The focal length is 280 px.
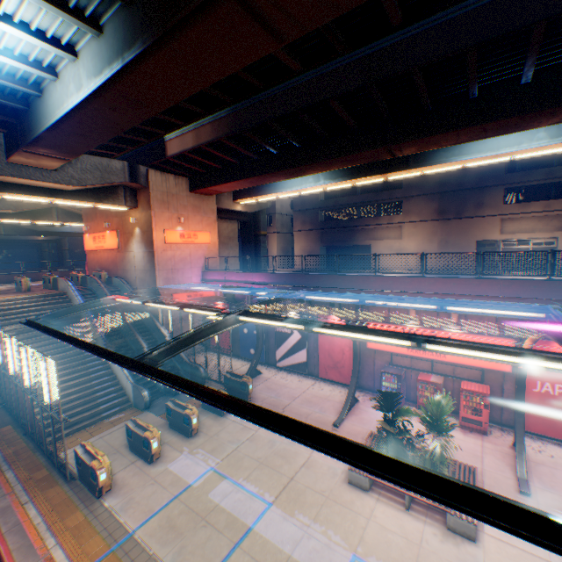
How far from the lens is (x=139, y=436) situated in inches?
477

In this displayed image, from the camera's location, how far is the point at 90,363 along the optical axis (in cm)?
1700

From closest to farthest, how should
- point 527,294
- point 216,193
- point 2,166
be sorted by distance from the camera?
1. point 527,294
2. point 2,166
3. point 216,193

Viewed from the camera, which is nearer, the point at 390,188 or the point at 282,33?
the point at 282,33

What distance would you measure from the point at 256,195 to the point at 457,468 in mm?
23681

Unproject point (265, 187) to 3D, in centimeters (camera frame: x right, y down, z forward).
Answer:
(-141, -859, 2580)

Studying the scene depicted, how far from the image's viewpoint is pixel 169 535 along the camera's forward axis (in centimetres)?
875

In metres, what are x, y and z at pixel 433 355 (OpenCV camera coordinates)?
(7.90, 3.85, 14.58)

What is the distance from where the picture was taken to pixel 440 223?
31.9m

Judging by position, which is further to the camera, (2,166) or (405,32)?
(2,166)

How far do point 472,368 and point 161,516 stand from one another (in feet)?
47.8

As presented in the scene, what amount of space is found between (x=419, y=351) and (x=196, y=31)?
15805 mm

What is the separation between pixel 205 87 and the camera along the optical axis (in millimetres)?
8805

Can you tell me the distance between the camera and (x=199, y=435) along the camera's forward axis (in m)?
13.6

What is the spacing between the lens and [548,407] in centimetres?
1227

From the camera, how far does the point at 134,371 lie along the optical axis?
5.25 metres

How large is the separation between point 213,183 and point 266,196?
5.76m

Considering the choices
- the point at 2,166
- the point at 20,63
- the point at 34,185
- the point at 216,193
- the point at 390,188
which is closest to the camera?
the point at 20,63

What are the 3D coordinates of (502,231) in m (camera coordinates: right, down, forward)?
(22.91, -5.13, 29.03)

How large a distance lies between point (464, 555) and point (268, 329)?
15.2m

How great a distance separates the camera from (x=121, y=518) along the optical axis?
938cm

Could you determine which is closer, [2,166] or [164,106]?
[164,106]

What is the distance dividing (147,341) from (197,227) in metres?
10.1
